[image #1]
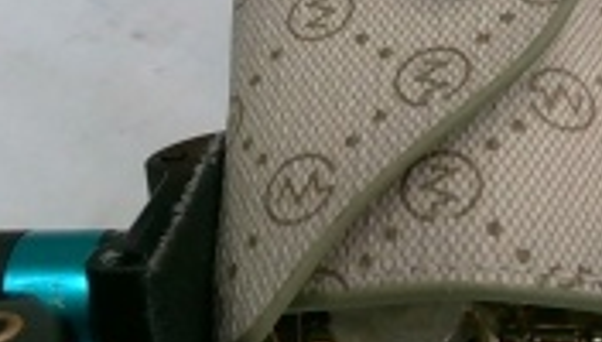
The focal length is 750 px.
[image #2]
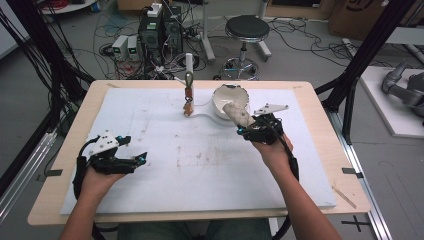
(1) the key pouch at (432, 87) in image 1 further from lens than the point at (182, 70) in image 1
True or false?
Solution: False
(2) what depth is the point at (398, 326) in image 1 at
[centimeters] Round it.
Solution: 8cm
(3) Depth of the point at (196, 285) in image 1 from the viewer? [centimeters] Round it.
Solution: 9cm
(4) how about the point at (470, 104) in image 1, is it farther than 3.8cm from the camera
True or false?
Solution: True
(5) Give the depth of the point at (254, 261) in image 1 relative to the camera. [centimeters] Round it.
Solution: 9cm
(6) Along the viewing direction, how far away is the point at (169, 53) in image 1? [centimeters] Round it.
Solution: 28cm
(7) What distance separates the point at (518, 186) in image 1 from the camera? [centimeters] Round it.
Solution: 8cm
